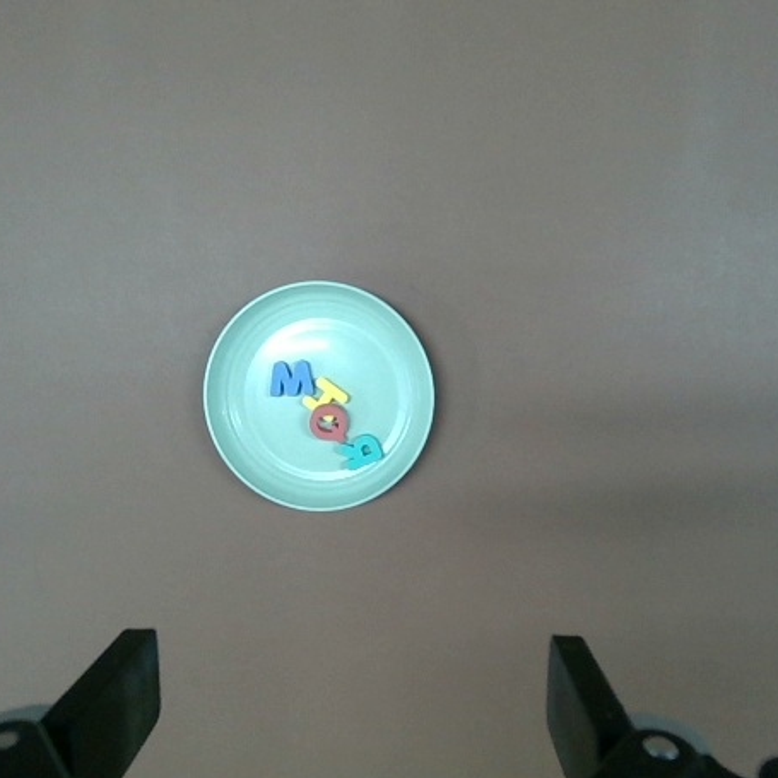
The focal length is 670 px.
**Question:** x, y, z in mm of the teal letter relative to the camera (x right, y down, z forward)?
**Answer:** -28, 28, 592

